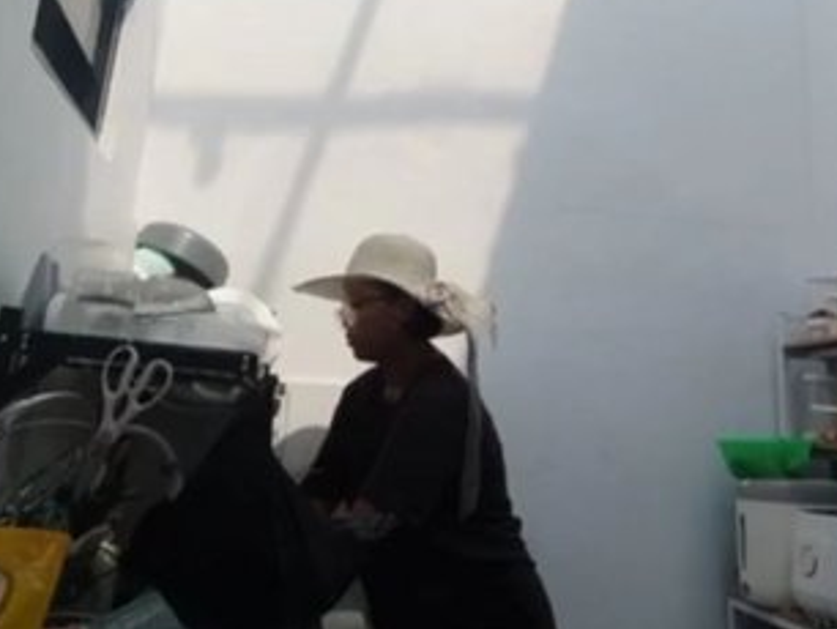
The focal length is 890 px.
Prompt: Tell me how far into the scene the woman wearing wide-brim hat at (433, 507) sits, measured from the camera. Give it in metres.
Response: 1.488 m

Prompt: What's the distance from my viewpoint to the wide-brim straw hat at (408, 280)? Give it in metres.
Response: 1.665 m

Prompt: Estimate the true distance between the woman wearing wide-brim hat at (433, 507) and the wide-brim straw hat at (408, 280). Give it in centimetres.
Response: 43.8 cm

